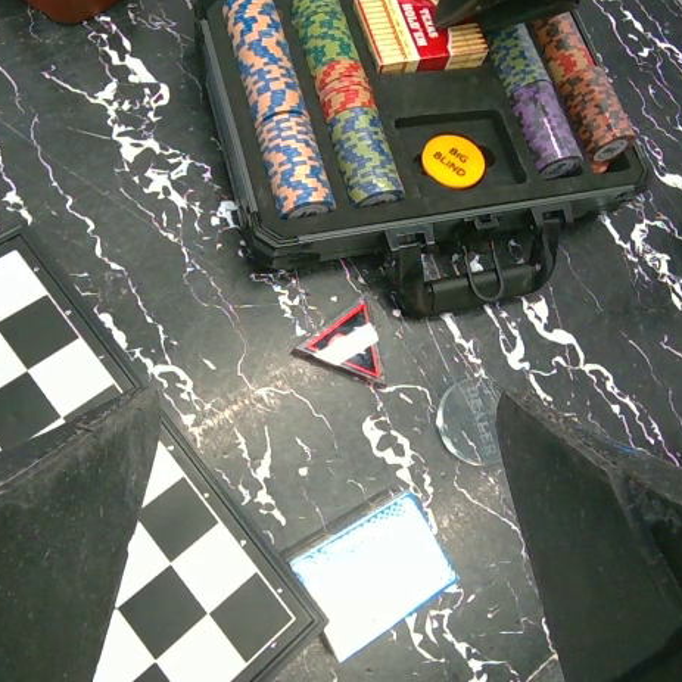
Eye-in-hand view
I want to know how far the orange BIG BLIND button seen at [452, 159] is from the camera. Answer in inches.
approximately 17.3 inches
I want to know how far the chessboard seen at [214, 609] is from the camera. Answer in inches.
approximately 12.9 inches
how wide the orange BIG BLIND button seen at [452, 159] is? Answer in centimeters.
approximately 4.7 centimeters
